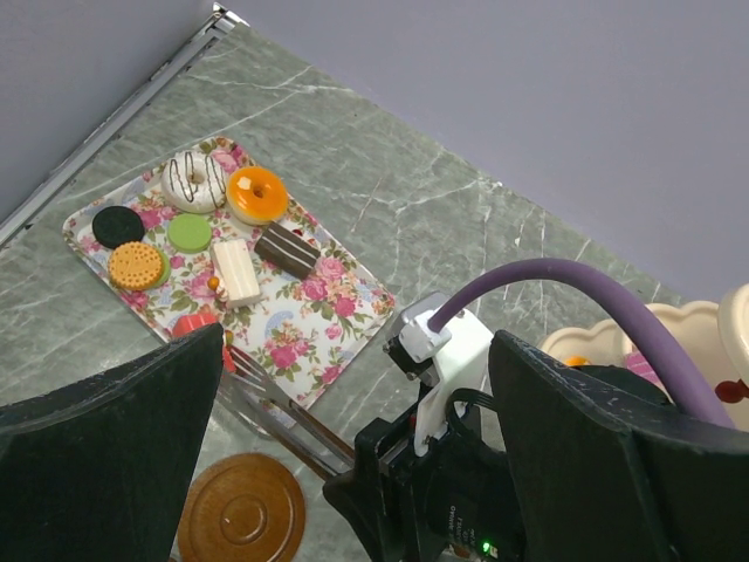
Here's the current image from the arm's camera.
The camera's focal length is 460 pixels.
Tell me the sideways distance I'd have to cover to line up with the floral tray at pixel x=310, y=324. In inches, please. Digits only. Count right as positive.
-2.5
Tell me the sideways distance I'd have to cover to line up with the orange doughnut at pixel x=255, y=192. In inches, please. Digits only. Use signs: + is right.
-5.1
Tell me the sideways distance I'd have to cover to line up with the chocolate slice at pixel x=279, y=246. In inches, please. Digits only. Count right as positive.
-3.9
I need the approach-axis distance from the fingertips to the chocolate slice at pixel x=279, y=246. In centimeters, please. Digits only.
26.4
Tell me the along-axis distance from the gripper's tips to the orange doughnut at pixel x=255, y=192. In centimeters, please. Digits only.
32.1
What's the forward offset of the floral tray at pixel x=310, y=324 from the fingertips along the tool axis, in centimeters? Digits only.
20.2
